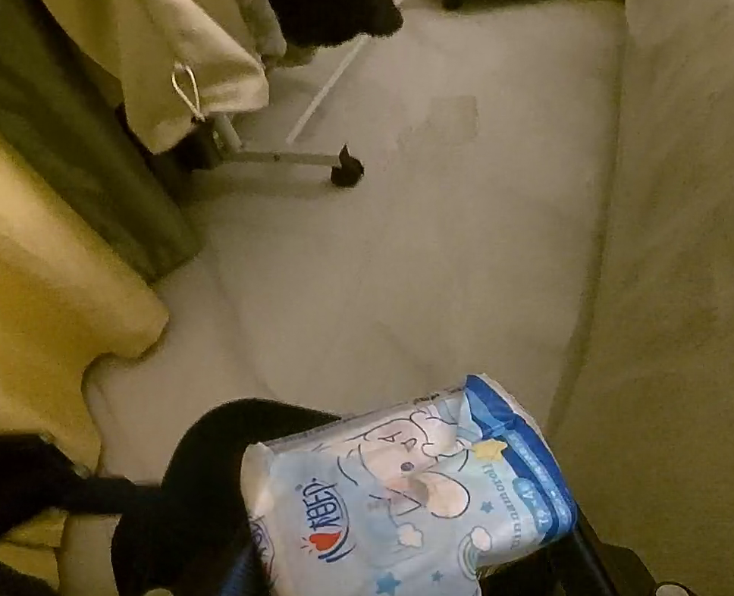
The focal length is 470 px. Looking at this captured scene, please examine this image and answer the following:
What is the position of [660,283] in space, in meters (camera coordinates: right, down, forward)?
(0.159, -0.014, 0.220)

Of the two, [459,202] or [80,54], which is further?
[459,202]

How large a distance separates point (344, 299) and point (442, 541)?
53.2cm

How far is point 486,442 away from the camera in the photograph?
101 mm

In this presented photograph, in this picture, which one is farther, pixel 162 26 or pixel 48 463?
pixel 162 26

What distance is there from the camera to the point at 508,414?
0.354 ft

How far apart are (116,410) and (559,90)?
908 mm

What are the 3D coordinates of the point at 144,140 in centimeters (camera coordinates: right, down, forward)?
(-23.3, -17.2, 43.1)

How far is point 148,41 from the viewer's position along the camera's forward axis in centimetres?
32.9

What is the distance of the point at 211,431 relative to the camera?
24.3 centimetres

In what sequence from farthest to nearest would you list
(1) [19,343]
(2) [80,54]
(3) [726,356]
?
(1) [19,343], (2) [80,54], (3) [726,356]

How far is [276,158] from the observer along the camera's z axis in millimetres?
712

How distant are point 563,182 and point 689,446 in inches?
22.62

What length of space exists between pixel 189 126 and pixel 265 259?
0.30 m

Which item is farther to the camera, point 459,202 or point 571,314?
point 459,202

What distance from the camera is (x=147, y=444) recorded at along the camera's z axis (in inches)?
22.70

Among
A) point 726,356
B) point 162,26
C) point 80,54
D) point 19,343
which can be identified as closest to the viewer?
point 726,356

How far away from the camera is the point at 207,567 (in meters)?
0.08

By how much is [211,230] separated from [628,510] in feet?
2.33

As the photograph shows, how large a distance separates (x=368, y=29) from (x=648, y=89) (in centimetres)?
29.3

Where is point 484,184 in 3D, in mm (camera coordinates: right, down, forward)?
(166, -170, 657)

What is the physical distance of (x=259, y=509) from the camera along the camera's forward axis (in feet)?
0.30

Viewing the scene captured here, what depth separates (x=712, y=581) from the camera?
8.6 centimetres
